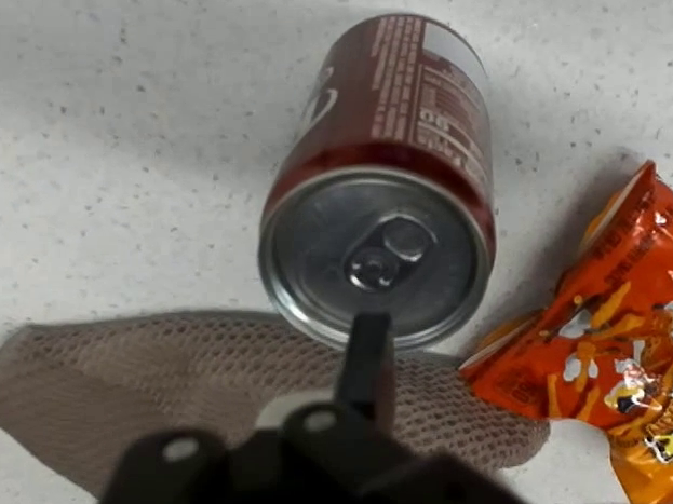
Where along the depth axis is the dark red can seen at <395, 118>, counting from the camera? A rough figure will do.
Answer: Around 19 cm
I want to know how far the point at <115, 77> is from the camera. A rough figure will do.
Answer: Around 28 cm
How far are the point at <413, 223> and the dark red can seen at <395, 118> from each other? A rough figure will do.
Answer: Around 3 cm
Tell me the distance from the camera to the brown cloth seen at <169, 377>. A rough figure will do.
Answer: Around 33 cm
Depth estimate for the point at <79, 2>, please. A rough figure will do.
Answer: Around 27 cm
Estimate how far from the lens the point at <405, 272> is. A rough figure will do.
Answer: Around 18 cm
How far apart, point to point, are the brown cloth seen at <169, 377> and the point at <405, 272>? A rough figure will do.
Answer: Around 17 cm
How far off is the point at <451, 289> from whoever took this picture? A rough figure will do.
Answer: Around 19 cm
